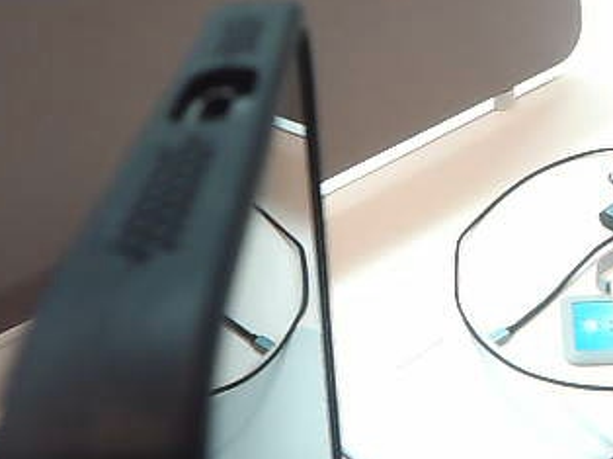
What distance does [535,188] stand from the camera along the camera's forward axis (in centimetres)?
79.3

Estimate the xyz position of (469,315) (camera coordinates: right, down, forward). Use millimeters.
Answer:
(127, 67, 687)

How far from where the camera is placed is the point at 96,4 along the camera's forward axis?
2.146 ft

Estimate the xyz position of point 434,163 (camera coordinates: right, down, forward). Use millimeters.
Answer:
(126, -65, 860)

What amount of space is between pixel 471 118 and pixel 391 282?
0.838 ft

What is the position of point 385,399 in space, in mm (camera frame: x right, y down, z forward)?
(56, 119, 625)

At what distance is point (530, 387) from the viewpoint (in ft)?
1.983

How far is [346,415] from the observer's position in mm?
623

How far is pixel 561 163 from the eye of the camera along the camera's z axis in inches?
32.01

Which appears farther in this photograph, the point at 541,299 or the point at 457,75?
the point at 457,75

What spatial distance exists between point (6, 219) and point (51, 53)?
5.36 inches

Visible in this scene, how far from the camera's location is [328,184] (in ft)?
2.841

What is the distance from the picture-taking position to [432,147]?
0.882 meters

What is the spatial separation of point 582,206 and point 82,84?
16.78 inches

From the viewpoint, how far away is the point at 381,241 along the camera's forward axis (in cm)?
78.2

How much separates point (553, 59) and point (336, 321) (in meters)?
0.389

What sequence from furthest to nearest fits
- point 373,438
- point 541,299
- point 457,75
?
point 457,75
point 541,299
point 373,438

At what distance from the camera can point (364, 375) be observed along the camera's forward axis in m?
0.662

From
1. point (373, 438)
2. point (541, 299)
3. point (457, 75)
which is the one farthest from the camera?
point (457, 75)

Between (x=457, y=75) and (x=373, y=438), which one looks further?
(x=457, y=75)

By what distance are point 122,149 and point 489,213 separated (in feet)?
1.046

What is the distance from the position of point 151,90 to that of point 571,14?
0.444 metres
